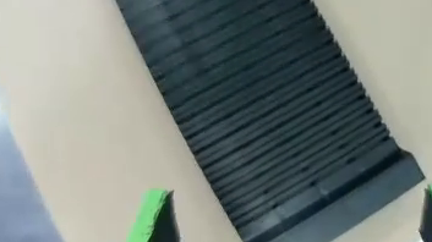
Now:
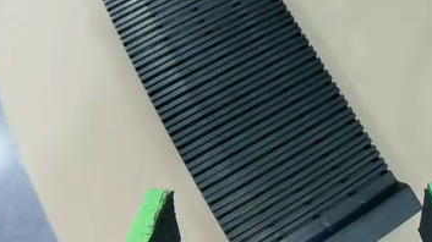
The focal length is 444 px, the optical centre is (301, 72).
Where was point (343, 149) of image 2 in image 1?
[343, 113]
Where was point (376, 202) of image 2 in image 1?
[377, 170]
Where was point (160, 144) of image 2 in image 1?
[151, 104]
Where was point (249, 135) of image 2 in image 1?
[244, 95]
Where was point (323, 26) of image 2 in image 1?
out of view
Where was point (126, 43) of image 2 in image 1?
out of view
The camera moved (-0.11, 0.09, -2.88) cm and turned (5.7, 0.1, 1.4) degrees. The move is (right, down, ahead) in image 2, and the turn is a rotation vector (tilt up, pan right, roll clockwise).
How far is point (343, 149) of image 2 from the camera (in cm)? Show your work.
In image 1: (343, 113)
Lens distortion: small
Without the rotation = (343, 113) rotated by (-5.7, -0.1, -1.4) degrees = (344, 157)
Shift in y = 157 - 149 = 8 px, too small to triangulate
Depth by eye ≈ 45.0 cm
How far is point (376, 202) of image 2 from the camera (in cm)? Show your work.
In image 1: (377, 170)
Lens distortion: too large to triangulate
Depth by eye ≈ 43.6 cm
